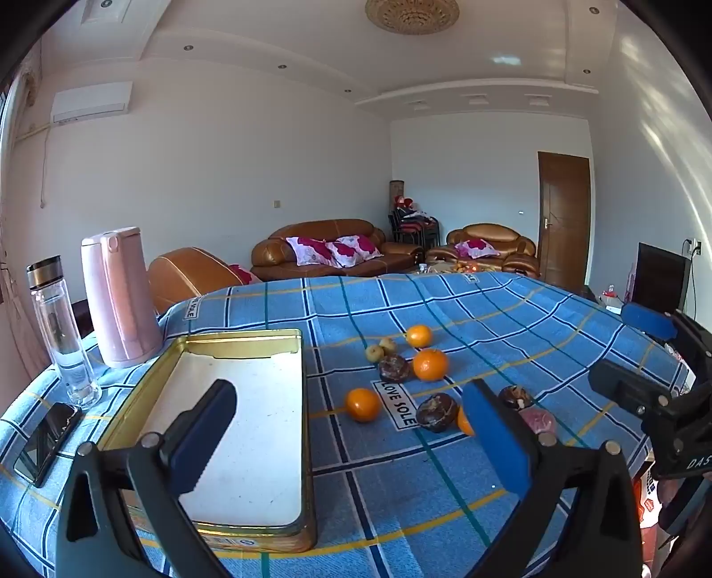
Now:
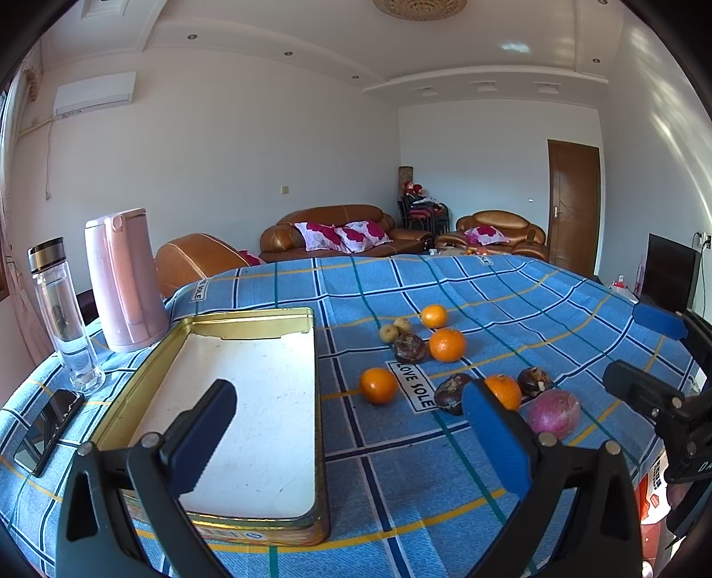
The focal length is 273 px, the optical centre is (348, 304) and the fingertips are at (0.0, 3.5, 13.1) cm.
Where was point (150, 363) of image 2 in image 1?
[146, 380]
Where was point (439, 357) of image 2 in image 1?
[422, 376]
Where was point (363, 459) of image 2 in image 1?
[348, 473]
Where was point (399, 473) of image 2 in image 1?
[381, 486]
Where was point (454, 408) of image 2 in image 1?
[434, 426]
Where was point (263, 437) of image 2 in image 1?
[254, 452]
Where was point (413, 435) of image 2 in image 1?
[395, 451]
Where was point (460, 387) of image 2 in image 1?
[440, 407]
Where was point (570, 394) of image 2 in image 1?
[546, 412]
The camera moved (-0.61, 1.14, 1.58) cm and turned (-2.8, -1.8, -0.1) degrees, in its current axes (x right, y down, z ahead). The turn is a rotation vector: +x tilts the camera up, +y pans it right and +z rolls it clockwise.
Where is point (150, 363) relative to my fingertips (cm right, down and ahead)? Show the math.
Same point in image 1: (146, 380)
Lens distortion: too large to triangulate
Estimated depth ~ 24.5 cm
Right of the camera ~ -22.6 cm
Down from the camera ~ 6.7 cm
From the fingertips = (right, down, depth) - fingertips = (-22.6, 6.7, 24.5) - (0.0, 3.5, 13.1) = (-22.6, 3.2, 11.4) cm
Between the fingers? no
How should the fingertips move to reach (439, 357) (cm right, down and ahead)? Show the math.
Same point in image 1: (422, 376)
Lens distortion: small
With the camera's turn undone = (422, 376) rotated by (2.8, 1.8, 0.1) degrees = (430, 363)
Parallax in x = 430 - 439 = -9 px, too small to triangulate
Estimated depth ~ 30.8 cm
Right of the camera ~ 10.9 cm
Down from the camera ~ 6.3 cm
From the fingertips = (right, down, depth) - fingertips = (10.9, 6.3, 30.8) - (0.0, 3.5, 13.1) = (10.9, 2.8, 17.7) cm
Between the fingers? no
